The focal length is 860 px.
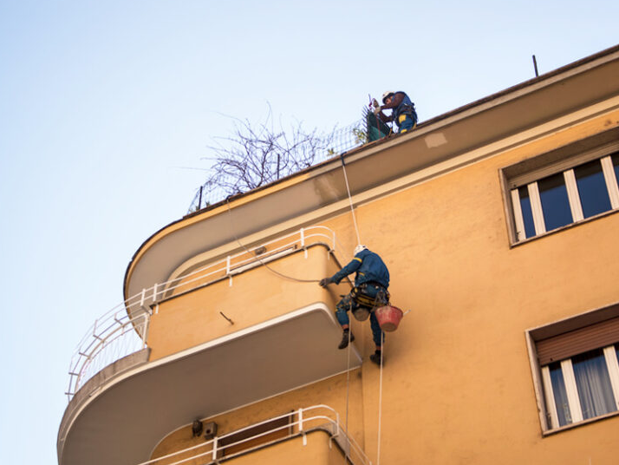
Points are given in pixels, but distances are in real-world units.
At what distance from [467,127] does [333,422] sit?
17.0 ft

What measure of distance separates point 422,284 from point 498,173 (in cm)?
209

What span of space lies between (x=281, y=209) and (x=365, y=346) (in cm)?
334

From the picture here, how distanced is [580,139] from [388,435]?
5031 millimetres

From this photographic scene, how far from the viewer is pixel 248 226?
572 inches

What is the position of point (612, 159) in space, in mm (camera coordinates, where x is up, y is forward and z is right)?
(1021, 11963, 4222)

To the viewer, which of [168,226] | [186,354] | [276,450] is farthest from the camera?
[168,226]

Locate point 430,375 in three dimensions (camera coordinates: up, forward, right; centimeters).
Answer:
(-179, 1078, 152)

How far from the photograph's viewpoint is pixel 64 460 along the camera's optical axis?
12.9m

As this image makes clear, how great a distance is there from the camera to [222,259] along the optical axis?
1479 cm

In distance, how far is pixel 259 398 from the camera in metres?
12.3

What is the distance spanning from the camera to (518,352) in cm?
1032

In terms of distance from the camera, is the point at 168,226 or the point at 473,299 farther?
the point at 168,226

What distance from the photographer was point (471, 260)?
11727 mm

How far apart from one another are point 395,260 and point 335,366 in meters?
1.83

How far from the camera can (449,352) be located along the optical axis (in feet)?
35.7

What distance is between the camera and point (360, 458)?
10510 millimetres

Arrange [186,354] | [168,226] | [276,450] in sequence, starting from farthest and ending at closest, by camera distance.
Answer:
[168,226] > [186,354] > [276,450]

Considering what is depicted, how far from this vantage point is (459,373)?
1056cm

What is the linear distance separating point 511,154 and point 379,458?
5056 millimetres

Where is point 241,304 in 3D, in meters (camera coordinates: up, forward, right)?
(-1.01, 12.13, -0.96)

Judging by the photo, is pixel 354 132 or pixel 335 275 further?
pixel 354 132

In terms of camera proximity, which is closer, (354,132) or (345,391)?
(345,391)
